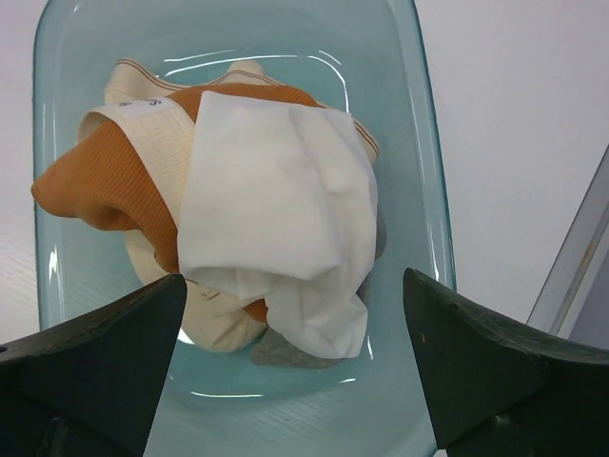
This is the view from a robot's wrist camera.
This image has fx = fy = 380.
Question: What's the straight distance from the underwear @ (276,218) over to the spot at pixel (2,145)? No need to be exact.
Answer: About 27 centimetres.

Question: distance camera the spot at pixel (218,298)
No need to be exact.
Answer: About 22 centimetres.

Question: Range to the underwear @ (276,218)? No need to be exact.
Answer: About 19 centimetres.

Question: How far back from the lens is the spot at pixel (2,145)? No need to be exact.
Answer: About 31 centimetres.

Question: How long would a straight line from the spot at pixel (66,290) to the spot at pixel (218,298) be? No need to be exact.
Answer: About 10 centimetres.

